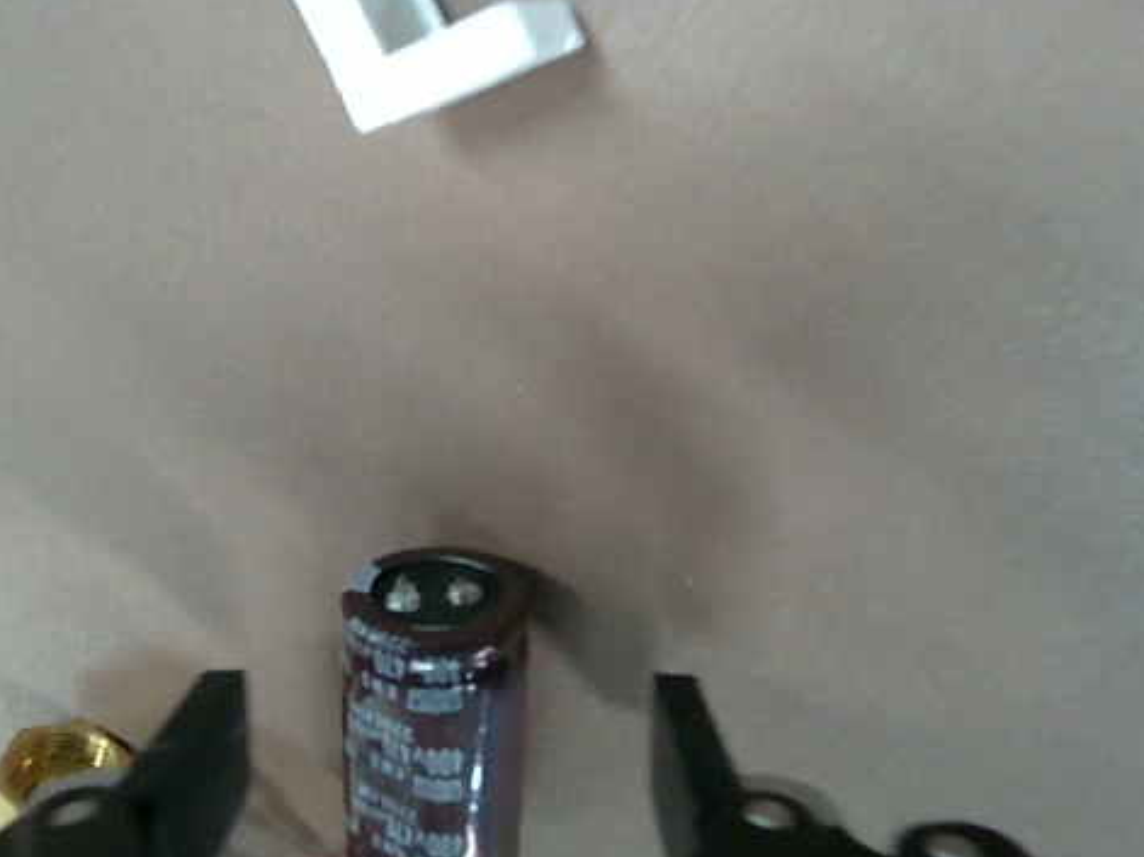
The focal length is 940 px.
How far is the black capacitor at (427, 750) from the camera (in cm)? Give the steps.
Actual span ~ 2.8 cm
Opposite edges: (346, 750), (520, 750)
Apparent span = 520 - 346 = 174 px
Distance from the camera = focal length * actual span / apparent span = 940 * 2.8 / 174 = 15.1 cm
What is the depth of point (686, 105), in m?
0.131
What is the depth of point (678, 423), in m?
0.146
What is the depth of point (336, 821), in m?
0.190
